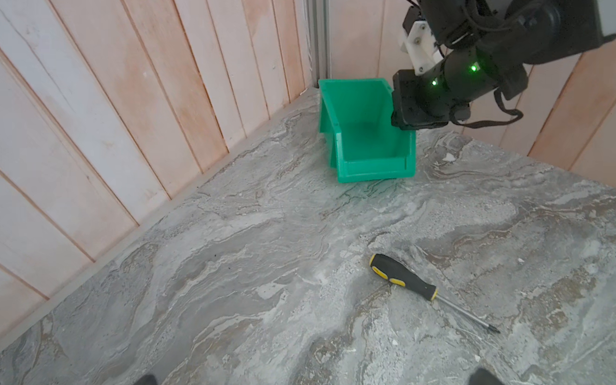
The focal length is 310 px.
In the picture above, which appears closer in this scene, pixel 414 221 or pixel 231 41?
pixel 414 221

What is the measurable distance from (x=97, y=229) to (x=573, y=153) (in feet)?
2.51

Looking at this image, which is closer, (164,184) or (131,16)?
(131,16)

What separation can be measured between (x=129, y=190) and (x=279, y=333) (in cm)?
31.1

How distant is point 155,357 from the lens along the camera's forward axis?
0.35m

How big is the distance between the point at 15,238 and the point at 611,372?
0.68m

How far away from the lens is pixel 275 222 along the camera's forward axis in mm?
466

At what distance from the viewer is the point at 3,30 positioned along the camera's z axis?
32.6 cm

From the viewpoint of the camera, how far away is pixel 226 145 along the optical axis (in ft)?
1.97

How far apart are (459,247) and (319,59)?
1.579 ft

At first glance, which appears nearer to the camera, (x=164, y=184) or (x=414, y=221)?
(x=414, y=221)

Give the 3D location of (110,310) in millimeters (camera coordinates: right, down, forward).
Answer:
(-251, 141, 395)

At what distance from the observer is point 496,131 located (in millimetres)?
578

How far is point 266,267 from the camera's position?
41.7cm

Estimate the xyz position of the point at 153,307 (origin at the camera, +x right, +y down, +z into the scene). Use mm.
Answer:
(-196, 137, 394)

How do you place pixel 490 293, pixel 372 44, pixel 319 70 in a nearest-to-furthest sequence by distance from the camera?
1. pixel 490 293
2. pixel 372 44
3. pixel 319 70

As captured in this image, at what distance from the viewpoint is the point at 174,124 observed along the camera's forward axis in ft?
1.66

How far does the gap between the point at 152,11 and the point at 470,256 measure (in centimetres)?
51.5

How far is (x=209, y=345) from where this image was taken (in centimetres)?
35.5

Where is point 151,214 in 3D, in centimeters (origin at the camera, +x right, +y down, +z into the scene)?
(-26.0, 3.6, 52.4)

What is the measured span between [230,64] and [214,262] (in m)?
0.32

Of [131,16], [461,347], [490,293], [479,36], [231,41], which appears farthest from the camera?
[231,41]

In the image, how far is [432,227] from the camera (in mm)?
435
